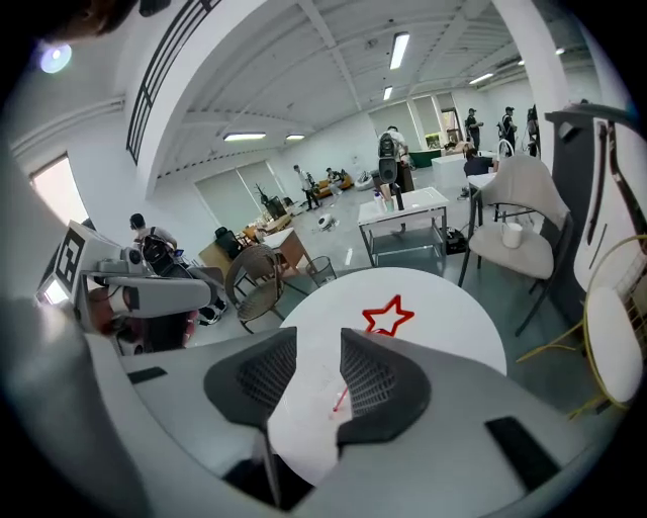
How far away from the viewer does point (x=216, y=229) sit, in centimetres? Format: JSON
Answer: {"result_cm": 374.0}
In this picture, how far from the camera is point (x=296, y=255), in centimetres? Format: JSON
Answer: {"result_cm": 193.8}
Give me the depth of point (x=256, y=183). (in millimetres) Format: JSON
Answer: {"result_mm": 5147}
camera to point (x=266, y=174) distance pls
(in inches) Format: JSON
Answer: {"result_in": 220.2}
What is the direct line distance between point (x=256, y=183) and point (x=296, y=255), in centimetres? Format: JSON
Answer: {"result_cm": 471.7}
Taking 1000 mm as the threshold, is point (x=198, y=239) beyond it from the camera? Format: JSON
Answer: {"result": true}
